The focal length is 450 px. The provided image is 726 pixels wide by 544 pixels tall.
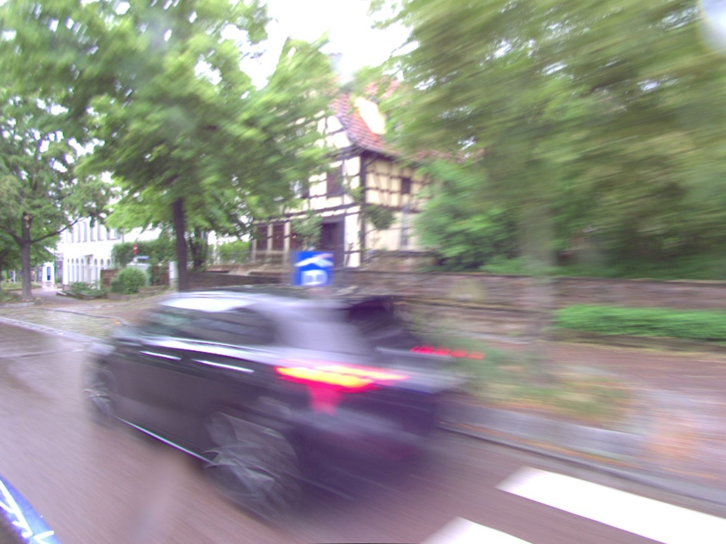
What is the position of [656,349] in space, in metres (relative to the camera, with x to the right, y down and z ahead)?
(5.06, 1.30, 7.77)

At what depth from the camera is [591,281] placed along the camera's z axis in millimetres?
8975

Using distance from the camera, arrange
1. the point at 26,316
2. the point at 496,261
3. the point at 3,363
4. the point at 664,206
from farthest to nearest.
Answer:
the point at 26,316 > the point at 496,261 > the point at 3,363 > the point at 664,206

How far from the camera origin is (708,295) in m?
7.73

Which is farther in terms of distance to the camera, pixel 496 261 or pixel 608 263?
pixel 496 261

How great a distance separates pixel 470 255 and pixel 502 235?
4.82 ft

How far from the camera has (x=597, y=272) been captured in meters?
9.15

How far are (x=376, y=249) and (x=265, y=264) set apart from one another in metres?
7.14

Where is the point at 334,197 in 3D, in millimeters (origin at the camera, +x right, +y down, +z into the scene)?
(-1256, -3138, 19684)

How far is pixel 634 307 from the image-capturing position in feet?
27.9

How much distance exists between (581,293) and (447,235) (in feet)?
11.7

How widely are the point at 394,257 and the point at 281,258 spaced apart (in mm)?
8280

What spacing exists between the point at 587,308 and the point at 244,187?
8.25m

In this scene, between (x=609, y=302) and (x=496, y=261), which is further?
(x=496, y=261)

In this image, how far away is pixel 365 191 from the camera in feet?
61.7

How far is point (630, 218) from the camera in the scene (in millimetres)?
7835

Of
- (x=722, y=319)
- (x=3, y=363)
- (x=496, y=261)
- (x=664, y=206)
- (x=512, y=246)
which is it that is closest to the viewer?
(x=722, y=319)

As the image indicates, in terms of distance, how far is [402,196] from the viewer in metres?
20.5

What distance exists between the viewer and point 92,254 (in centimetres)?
3626

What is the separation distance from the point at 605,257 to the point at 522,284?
8.01 ft

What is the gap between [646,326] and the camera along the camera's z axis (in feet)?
25.3

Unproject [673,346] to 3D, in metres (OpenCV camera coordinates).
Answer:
(6.02, 1.39, 8.73)

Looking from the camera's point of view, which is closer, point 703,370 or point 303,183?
point 703,370
